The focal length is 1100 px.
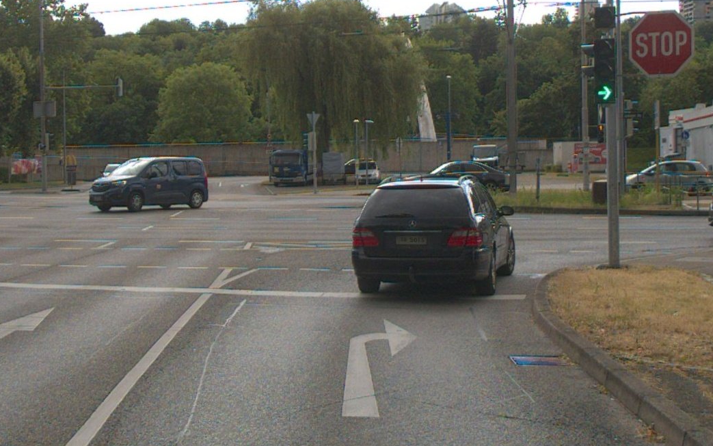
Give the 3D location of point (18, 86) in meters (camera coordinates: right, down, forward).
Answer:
(-22.37, -8.59, 71.89)

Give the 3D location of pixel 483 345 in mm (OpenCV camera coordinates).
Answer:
(1170, 1075, 10293)

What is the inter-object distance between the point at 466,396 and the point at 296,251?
45.4ft

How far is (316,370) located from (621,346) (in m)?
2.85

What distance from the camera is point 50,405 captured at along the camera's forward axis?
7357mm

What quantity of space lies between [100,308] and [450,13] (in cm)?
3247

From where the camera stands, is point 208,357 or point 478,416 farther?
point 208,357

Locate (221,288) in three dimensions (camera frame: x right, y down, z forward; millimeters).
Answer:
(-1862, 858, 15254)

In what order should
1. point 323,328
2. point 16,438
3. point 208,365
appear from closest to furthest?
point 16,438, point 208,365, point 323,328

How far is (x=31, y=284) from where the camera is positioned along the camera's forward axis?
609 inches

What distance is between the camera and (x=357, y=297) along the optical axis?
14.2 metres

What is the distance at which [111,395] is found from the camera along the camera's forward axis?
7.60 metres

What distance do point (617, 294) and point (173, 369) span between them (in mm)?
6213

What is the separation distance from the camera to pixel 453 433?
6751 millimetres

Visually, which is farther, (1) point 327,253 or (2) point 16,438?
(1) point 327,253

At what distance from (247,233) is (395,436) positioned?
20.5 metres

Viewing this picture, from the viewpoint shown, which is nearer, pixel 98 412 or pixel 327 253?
pixel 98 412

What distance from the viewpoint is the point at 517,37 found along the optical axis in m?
39.5

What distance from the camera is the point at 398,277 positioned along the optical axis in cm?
1359

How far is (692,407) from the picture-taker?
7753 millimetres

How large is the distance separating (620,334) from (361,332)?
251cm

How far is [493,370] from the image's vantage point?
915 cm

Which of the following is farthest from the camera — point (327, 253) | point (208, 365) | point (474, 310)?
point (327, 253)
